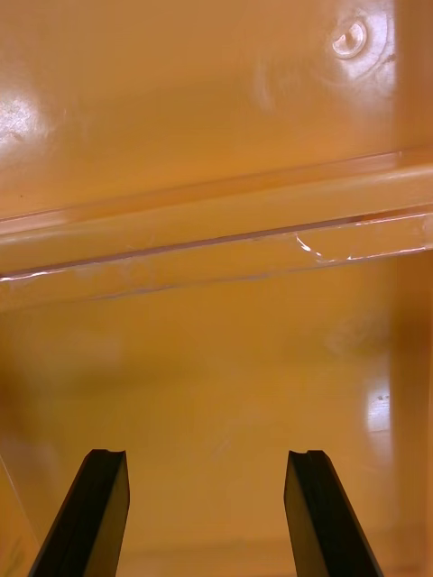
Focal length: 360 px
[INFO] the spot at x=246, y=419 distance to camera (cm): 23.8
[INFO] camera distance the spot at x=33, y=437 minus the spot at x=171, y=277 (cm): 10.7
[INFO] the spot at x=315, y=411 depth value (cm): 23.4
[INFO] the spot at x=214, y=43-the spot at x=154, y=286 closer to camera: spot at x=154, y=286
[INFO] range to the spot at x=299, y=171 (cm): 18.7
